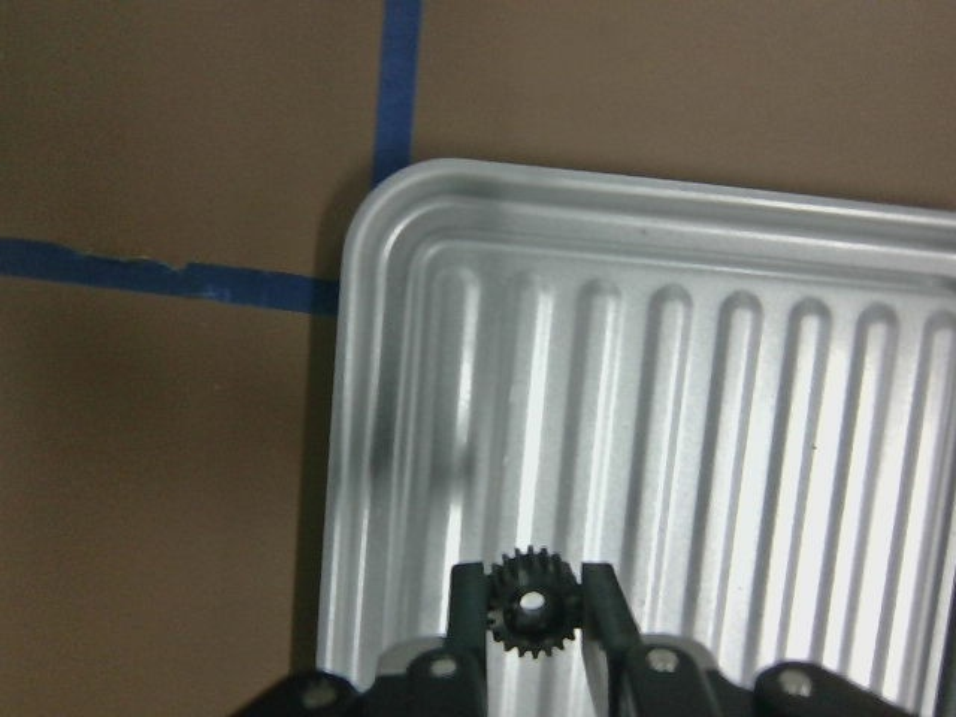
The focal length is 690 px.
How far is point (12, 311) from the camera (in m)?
0.19
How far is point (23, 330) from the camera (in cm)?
18.7
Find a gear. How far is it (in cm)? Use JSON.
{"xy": [535, 590], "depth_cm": 14.7}
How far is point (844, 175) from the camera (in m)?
0.20
